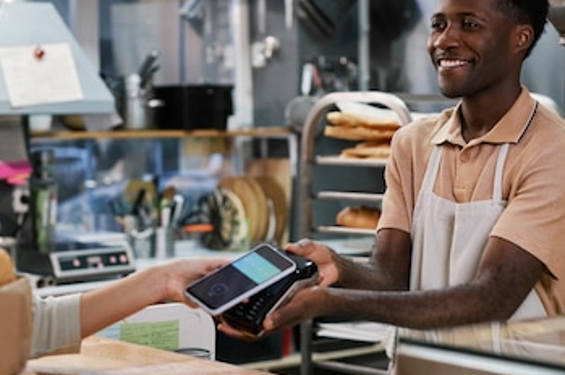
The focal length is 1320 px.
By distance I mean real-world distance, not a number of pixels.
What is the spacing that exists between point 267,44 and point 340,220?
1.66 meters

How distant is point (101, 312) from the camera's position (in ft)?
6.79

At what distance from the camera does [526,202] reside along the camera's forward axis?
2.54m

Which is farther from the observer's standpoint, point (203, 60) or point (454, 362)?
point (203, 60)

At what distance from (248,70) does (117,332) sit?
4060 millimetres

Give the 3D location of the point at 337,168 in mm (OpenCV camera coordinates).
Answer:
(269, -91, 6526)

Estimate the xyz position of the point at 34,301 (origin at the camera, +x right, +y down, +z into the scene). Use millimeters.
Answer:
(-385, 177, 2034)

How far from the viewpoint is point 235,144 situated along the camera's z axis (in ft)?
21.5

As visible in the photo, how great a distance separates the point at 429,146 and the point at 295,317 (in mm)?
769

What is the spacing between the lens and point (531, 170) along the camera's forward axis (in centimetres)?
257

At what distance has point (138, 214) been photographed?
5.96m

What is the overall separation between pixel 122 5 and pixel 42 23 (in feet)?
3.42

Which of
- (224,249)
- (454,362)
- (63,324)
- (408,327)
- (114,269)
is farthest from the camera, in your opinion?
(224,249)

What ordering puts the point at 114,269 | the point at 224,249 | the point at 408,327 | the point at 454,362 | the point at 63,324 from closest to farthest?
1. the point at 454,362
2. the point at 63,324
3. the point at 408,327
4. the point at 114,269
5. the point at 224,249

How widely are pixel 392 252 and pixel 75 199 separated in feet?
11.3

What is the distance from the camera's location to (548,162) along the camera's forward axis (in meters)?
2.57

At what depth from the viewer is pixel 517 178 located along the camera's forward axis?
102 inches

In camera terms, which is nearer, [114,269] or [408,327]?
[408,327]

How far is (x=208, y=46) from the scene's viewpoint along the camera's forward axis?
259 inches

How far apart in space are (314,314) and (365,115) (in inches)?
117

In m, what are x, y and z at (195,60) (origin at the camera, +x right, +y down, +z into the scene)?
(-0.43, -0.63, 6.55)

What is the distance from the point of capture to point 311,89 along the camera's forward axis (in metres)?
6.40

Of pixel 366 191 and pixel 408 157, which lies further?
pixel 366 191
